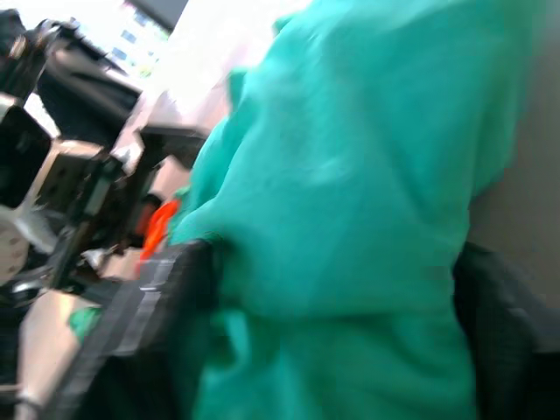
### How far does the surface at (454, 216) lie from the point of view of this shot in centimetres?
7.5

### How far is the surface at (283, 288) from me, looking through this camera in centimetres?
8.1

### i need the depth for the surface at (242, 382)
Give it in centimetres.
8.5

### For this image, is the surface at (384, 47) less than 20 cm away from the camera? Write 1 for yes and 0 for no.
1

